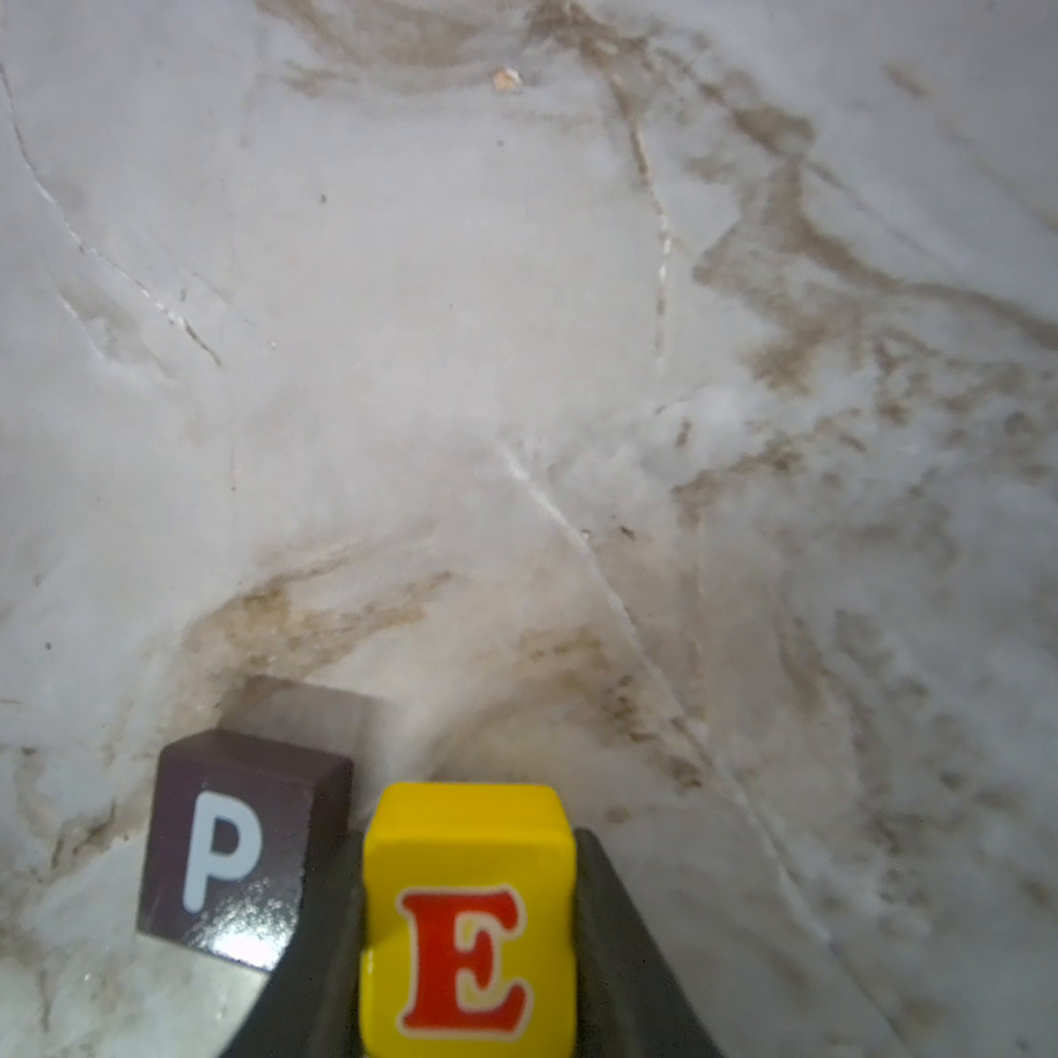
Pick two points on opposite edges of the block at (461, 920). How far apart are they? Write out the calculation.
Physical size: about 2.7 cm
Endpoints: (366, 920), (571, 920)
Apparent size = 571 - 366 = 205 px
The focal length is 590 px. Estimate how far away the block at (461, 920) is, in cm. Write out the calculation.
Depth = focal length * physical size / apparent size = 590 * 2.7 / 205 = 7.8 cm
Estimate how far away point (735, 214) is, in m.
0.102
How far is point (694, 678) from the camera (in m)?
0.096
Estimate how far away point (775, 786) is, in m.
0.092
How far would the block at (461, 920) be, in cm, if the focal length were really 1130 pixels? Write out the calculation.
Depth = focal length * physical size / apparent size = 1130 * 2.7 / 205 = 14.9 cm
